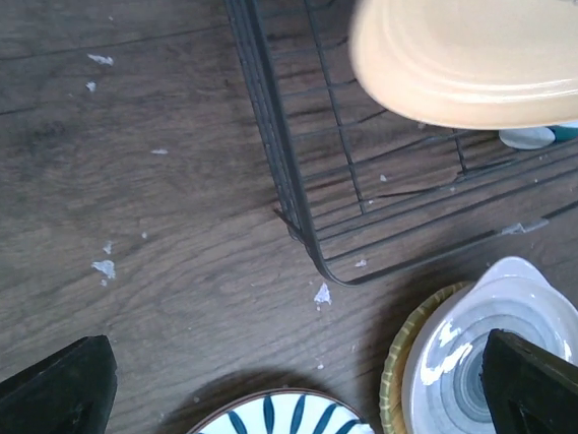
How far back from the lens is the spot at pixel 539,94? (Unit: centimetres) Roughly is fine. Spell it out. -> Twenty centimetres.
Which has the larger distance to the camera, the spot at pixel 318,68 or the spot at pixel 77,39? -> The spot at pixel 318,68.
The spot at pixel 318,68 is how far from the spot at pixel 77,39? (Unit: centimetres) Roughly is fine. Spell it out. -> Seventeen centimetres.
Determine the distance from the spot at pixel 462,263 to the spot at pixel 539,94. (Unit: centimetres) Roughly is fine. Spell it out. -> Twenty-one centimetres.
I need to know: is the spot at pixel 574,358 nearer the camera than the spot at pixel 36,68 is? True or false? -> False.
